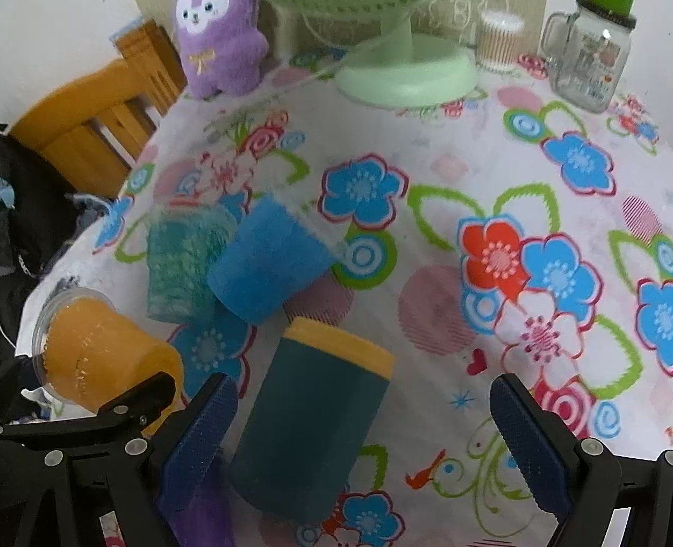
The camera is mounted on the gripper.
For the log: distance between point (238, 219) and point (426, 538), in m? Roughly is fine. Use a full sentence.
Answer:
As the crow flies, point (238, 219) to point (426, 538) is 0.29 m.
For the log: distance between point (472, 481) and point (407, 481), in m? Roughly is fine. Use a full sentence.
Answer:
As the crow flies, point (472, 481) to point (407, 481) is 0.04 m.
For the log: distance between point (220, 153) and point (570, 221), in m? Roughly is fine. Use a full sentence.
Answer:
As the crow flies, point (220, 153) to point (570, 221) is 0.36 m.
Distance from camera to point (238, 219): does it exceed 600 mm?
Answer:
No
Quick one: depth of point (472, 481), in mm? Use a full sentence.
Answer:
The z-distance from the camera to point (472, 481) is 162 mm.
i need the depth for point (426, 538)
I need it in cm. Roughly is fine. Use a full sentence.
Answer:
Looking through the camera, point (426, 538) is about 15 cm away.
